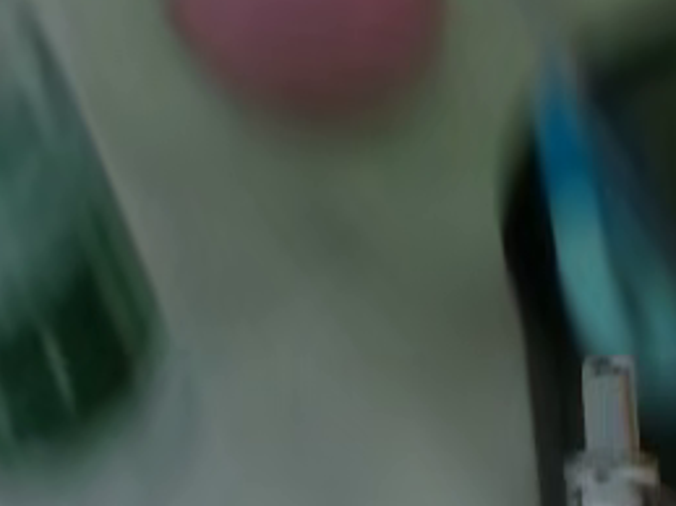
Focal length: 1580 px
What's the distance from my viewpoint to point (27, 66) in centimeters? Digits only.
28.2
Give the depth of point (225, 371) relative to the camera. In centimeters, please. Digits only.
39.4
What's the camera depth reading for point (491, 478) in centimeters? Digits only.
36.3
Can you tell how far point (538, 35) is from the camera in centimeters? Digits only.
43.7
Looking at this photo, what's the depth of point (317, 405) in centimeters? Digits only.
38.3
Need depth of point (364, 462) from the camera. In centimeters, please. Digits only.
37.1
Can you estimate how far point (317, 405) is from point (364, 462) in centimeters? Digits only.
2.1
Is the separation between point (322, 170) and the camera under 70 cm? (Y/N)
Y.
